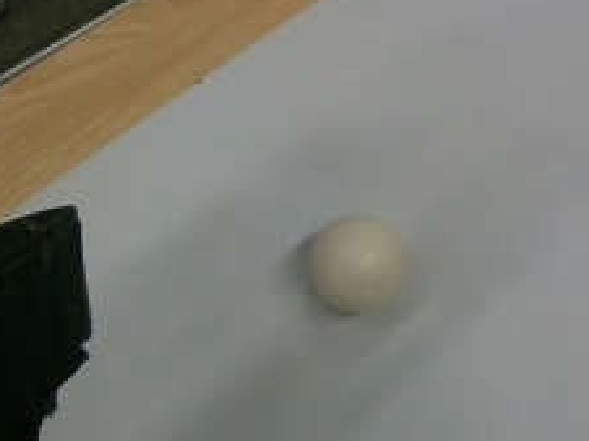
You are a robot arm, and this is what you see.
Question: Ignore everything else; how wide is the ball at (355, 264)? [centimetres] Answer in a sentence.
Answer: Side to side, the width of the ball at (355, 264) is about 4.3cm.

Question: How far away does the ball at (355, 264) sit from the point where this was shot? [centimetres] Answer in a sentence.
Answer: The z-distance from the camera to the ball at (355, 264) is 21.9cm.

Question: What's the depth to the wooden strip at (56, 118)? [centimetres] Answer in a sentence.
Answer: From the lens, the wooden strip at (56, 118) is about 32.8cm away.

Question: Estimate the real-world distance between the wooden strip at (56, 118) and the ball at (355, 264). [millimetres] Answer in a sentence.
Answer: The actual distance between the wooden strip at (56, 118) and the ball at (355, 264) is close to 211mm.

